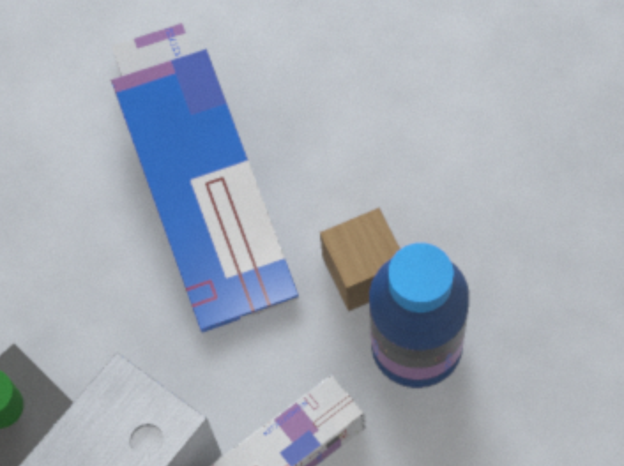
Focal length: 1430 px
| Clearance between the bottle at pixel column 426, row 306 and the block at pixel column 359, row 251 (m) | 0.008 |
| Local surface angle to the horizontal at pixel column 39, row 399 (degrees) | 0 |
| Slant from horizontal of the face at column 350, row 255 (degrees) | 0 |
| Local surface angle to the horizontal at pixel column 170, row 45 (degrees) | 0 |
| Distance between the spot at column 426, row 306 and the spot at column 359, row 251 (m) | 0.086 |
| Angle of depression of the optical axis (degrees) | 65 |
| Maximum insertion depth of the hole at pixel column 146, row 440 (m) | 0.003 |
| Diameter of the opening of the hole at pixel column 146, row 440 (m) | 0.016 |
